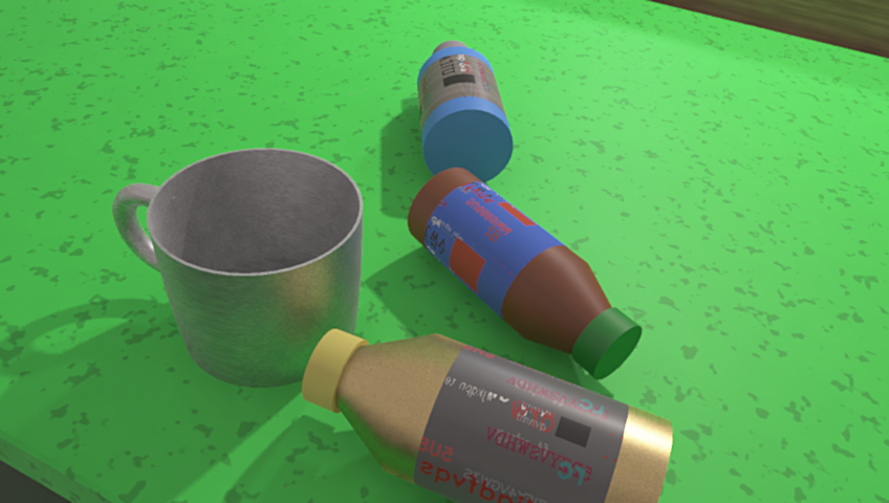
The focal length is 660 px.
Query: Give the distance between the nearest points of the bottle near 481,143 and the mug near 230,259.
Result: 94 mm
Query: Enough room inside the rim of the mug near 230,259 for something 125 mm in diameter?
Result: No
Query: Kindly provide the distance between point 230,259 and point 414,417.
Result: 150 mm
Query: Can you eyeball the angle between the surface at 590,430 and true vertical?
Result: 84°
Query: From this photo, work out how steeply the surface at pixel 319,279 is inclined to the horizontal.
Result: 90°
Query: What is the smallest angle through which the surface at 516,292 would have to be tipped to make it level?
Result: 64°
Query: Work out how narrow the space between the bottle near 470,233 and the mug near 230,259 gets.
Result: 40 mm
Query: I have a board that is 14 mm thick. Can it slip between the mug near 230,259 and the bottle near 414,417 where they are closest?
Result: No
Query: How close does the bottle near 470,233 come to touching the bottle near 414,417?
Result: 24 mm
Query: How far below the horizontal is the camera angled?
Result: 41°
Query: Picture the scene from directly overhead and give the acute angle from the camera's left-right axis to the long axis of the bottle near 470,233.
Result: 52°
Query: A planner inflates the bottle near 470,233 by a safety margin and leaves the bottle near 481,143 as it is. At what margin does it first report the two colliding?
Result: 37 mm
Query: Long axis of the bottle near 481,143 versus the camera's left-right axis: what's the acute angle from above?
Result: 86°
